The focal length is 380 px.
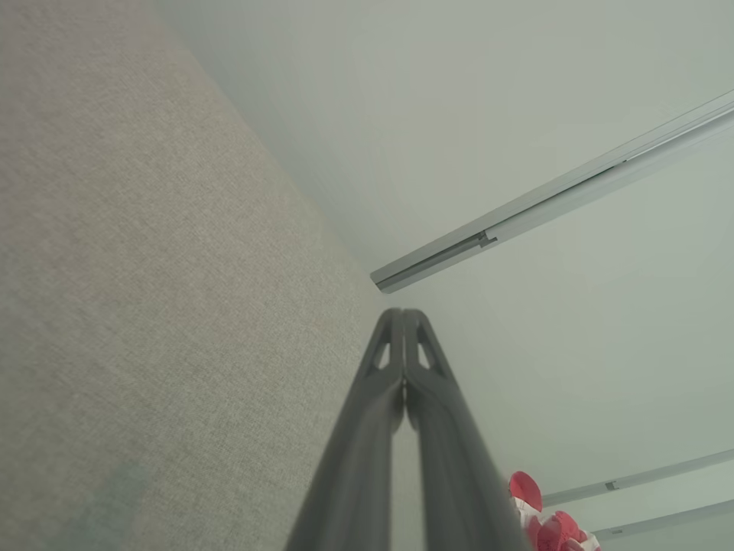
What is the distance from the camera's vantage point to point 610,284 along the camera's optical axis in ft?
2.011

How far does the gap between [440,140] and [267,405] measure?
0.424m

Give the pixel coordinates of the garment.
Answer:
(552, 523)

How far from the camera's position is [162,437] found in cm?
17.4

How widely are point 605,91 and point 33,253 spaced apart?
1.891ft

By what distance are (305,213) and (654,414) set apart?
925mm

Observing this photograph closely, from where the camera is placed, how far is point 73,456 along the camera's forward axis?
146 mm

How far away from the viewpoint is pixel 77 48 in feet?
0.757

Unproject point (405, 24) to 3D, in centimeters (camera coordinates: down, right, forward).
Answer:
(-30.1, 4.6, 43.7)

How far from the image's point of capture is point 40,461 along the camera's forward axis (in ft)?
0.452

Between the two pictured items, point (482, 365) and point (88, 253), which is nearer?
point (88, 253)

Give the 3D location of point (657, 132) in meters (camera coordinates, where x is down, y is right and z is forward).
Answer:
(-0.199, 0.400, 0.467)

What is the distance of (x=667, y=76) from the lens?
427mm

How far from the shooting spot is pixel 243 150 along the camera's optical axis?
1.119ft

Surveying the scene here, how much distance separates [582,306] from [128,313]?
682mm

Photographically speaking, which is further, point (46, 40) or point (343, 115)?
point (343, 115)

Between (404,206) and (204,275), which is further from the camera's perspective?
(404,206)

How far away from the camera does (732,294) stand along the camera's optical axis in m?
0.598
